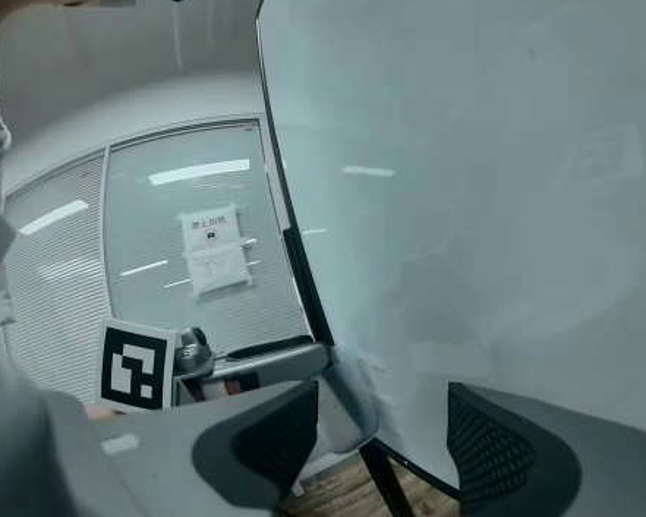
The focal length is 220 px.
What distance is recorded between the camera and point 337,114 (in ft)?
0.552

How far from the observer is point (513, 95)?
5.5 cm

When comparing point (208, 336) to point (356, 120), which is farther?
point (208, 336)

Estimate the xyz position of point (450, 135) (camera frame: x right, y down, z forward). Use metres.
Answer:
(0.056, -0.060, 0.086)

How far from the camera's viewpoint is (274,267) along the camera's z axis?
4.352 feet

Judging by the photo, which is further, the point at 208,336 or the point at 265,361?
the point at 208,336

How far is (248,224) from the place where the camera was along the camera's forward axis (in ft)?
4.425

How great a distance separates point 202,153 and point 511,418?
1.757 m

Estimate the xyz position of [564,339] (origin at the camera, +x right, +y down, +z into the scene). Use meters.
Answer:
(0.092, 0.030, 0.050)

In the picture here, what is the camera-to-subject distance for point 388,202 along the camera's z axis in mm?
134

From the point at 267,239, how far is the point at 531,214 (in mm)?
1361

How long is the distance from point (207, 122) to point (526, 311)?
74.23 inches

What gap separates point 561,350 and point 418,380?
10.7 cm

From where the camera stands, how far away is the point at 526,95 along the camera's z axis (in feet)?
0.165

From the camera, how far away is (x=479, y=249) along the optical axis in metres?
0.083

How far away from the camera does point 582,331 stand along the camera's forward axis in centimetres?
4.3

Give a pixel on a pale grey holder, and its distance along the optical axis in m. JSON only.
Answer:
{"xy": [349, 407], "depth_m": 0.186}

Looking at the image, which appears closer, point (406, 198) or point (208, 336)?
point (406, 198)
